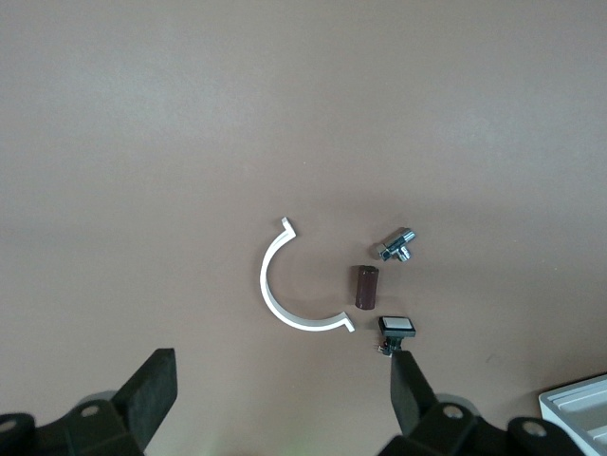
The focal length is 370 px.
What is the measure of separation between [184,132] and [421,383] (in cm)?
47.0

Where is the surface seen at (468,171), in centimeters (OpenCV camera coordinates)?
(23.4, -8.8, 53.1)

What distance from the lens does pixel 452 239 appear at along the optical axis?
0.554 meters

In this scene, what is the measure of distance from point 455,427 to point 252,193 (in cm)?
45.5

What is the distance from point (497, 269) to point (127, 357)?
595 millimetres

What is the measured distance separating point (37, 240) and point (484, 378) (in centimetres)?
73.1

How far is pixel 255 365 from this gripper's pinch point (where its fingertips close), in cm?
45.4

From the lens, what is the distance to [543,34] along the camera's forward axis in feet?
1.619

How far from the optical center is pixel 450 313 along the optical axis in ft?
1.910

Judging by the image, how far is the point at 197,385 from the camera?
23.26 inches

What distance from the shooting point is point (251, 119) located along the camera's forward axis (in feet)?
1.647

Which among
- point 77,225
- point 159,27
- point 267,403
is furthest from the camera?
point 267,403

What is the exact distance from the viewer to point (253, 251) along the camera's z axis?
544 mm

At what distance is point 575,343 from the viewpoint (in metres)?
0.605

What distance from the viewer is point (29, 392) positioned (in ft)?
1.905

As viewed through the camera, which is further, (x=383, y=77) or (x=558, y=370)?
(x=558, y=370)

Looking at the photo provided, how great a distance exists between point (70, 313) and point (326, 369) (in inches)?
15.96

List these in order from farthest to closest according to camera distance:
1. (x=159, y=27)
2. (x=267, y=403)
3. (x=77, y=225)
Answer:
(x=267, y=403)
(x=77, y=225)
(x=159, y=27)

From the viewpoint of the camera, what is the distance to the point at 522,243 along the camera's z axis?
56.0 centimetres

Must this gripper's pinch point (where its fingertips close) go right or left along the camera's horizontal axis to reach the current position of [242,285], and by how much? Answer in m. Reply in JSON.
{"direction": "left", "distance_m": 0.087}

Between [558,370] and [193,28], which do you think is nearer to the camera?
[193,28]

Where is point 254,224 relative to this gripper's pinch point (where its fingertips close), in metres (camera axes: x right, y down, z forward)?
(-0.065, -0.073, 0.371)

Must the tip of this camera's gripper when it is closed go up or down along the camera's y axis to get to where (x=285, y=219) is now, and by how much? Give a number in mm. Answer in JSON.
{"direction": "up", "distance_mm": 79}

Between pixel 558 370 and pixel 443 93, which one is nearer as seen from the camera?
pixel 443 93

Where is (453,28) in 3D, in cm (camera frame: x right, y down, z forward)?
(19.7, -27.2, 48.7)

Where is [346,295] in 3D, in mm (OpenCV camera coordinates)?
(62, 98, 567)

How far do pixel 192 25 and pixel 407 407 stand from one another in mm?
510
